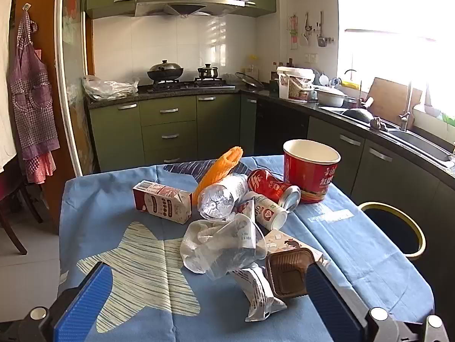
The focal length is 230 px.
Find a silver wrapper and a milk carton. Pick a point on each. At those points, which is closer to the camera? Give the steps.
Silver wrapper: at (258, 293), depth: about 25.7 cm
Milk carton: at (163, 202), depth: about 42.7 cm
Comparison: 25.7 < 42.7
Closer to the camera: silver wrapper
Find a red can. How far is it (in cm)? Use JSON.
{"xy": [273, 188], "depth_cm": 43.7}
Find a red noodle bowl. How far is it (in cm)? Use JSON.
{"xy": [311, 171], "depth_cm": 43.7}
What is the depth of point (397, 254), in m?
0.328
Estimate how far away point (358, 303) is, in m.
0.070
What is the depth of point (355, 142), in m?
0.891
